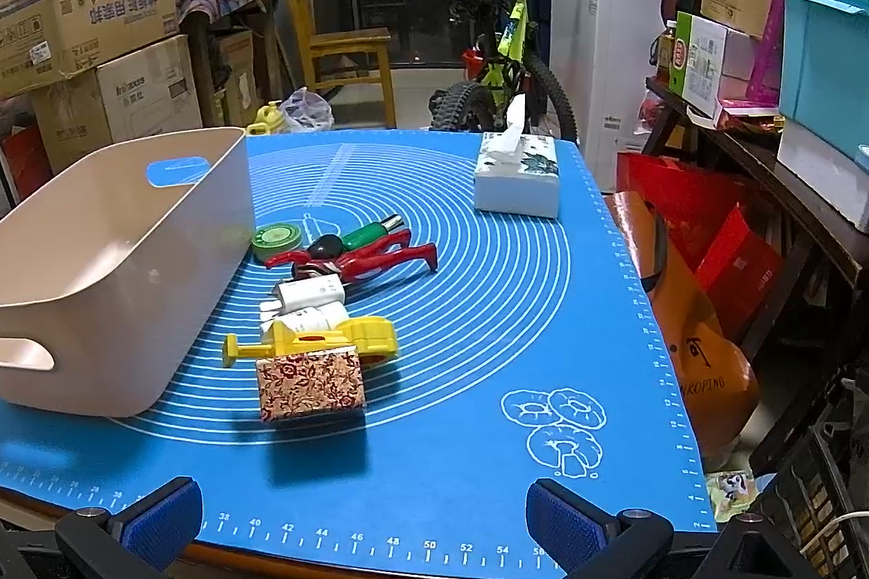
**Question:** Hit the sack at (720, 389) from its right side, as seen in the image: would it move toward the picture's middle? Return JSON.
**Answer:** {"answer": "yes"}

**Question:** Would the sack at (720, 389) get closer to the centre if the camera's view shifted left? Return JSON.
**Answer:** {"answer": "no"}

